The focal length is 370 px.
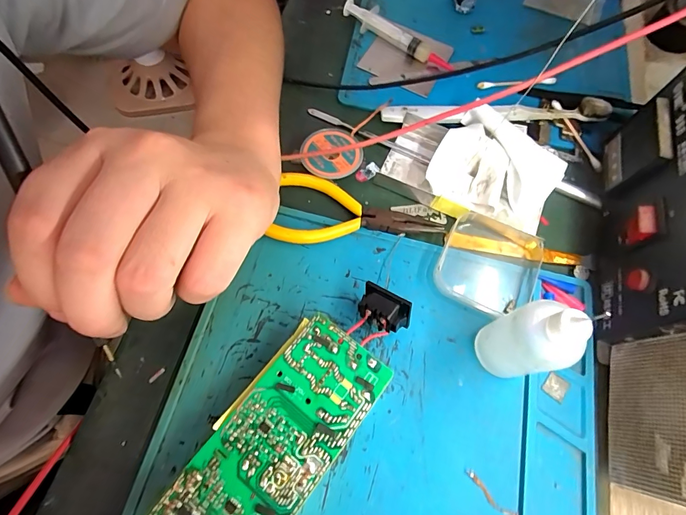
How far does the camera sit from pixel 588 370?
235 mm

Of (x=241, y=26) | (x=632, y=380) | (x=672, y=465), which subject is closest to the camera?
(x=672, y=465)

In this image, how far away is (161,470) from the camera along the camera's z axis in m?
0.205

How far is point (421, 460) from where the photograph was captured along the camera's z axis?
0.216 metres

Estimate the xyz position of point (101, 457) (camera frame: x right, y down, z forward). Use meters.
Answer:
(-0.134, 0.110, 0.207)

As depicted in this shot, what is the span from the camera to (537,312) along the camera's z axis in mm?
188

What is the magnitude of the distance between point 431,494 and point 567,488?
79 mm

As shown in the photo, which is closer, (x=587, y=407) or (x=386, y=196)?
(x=587, y=407)

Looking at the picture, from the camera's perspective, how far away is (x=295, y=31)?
1.128ft

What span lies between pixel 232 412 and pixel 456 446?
13.0cm

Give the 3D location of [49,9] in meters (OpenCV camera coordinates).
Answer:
(-0.165, -0.139, 0.210)

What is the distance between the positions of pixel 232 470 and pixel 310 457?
0.039 m

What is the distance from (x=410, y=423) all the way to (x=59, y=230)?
0.199 metres

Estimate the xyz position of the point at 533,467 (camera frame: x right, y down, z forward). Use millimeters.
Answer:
(111, 122, 217)

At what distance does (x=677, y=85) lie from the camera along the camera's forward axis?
0.755 feet

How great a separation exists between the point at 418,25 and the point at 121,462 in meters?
0.409

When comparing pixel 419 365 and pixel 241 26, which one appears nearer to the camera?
pixel 419 365

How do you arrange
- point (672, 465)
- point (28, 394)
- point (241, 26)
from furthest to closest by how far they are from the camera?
point (28, 394), point (241, 26), point (672, 465)

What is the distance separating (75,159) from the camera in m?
0.138

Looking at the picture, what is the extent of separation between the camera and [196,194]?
0.149 m

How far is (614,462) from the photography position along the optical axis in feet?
0.691

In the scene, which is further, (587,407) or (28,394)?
(28,394)

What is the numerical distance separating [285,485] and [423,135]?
0.844ft
